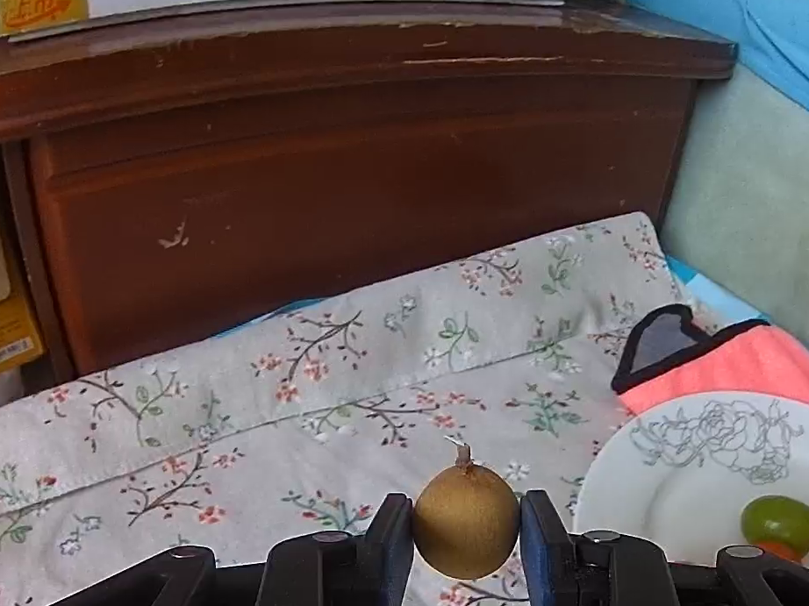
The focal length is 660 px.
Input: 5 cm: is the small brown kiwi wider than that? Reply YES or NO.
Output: NO.
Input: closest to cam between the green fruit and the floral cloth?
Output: green fruit
